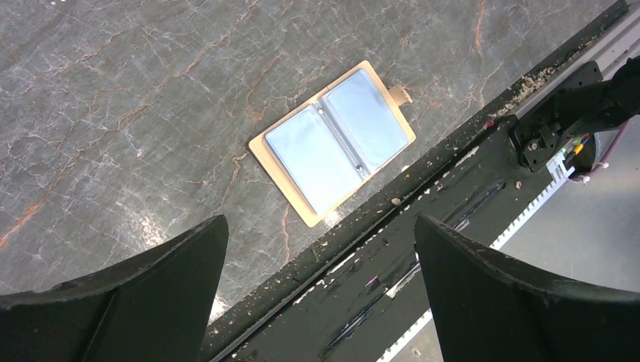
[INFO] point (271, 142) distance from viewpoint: 30.5 centimetres
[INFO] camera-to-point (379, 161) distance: 34.5 centimetres
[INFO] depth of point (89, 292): 6.6 centimetres
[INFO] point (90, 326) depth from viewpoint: 6.1 centimetres
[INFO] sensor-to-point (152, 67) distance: 27.9 centimetres
